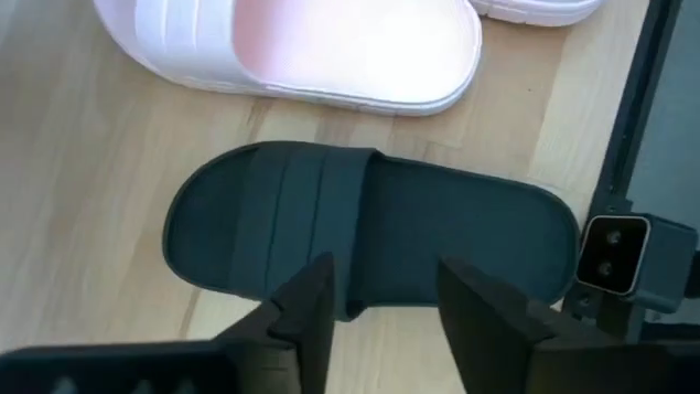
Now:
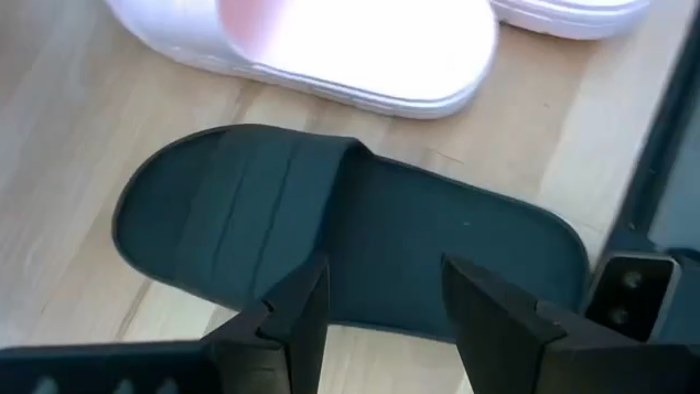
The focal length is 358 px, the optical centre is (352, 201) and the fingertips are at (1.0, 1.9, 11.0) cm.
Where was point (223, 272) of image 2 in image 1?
[276, 278]
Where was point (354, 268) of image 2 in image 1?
[383, 259]
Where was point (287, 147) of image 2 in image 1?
[316, 161]
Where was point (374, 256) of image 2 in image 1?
[398, 246]
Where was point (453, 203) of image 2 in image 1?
[459, 190]
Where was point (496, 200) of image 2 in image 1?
[494, 183]
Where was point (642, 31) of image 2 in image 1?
[608, 12]
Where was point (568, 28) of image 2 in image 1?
[542, 17]
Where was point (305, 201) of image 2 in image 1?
[340, 209]
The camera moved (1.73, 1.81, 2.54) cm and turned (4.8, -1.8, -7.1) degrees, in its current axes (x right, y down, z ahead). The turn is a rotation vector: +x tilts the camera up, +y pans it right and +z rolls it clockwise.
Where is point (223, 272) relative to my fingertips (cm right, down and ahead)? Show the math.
In image 1: (276, 278)
Lens distortion: small
Corrected for the turn = (276, 278) rotated by (-4.8, 1.8, 7.1) degrees = (275, 300)
Parallax in x = 275 - 223 = 52 px
Pixels from centre = 275 - 352 = -77 px
Depth = (focal length * move right - pixels from centre * move ahead) / parallax = (358 * 1.73 - (-77) * 2.54) / 52 = (619.34 - (-195.58)) / 52 = 814.92 / 52 = 15.7 cm
Right of the camera = (x - centre x) * depth / focal length = (223 - 352) * 15.7 / 358 = -5.7 cm
Down from the camera = (y - centre y) * depth / focal length = (272 - 201) * 15.7 / 358 = 3.1 cm
From the fingertips = (right, down, depth) - fingertips = (-5.7, 3.1, 15.7) - (1.0, 1.9, 11.0) = (-6.7, 1.2, 4.7) cm
Is that point where the fingertips would close? no
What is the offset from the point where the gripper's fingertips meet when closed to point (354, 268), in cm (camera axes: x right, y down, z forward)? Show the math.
In image 1: (383, 259)
Lens distortion: small
Corrected for the turn = (383, 259) rotated by (-4.8, 1.8, 7.1) degrees = (386, 295)
Parallax in x = 386 - 354 = 32 px
Pixels from centre = 386 - 352 = 34 px
Depth = (focal length * move right - pixels from centre * move ahead) / parallax = (358 * 1.73 - 34 * 2.54) / 32 = (619.34 - 86.36) / 32 = 532.98 / 32 = 16.7 cm
Right of the camera = (x - centre x) * depth / focal length = (354 - 352) * 16.7 / 358 = 0.1 cm
Down from the camera = (y - centre y) * depth / focal length = (268 - 201) * 16.7 / 358 = 3.1 cm
From the fingertips = (right, down, depth) - fingertips = (0.1, 3.1, 16.7) - (1.0, 1.9, 11.0) = (-0.9, 1.2, 5.7) cm
Is that point where the fingertips would close? no
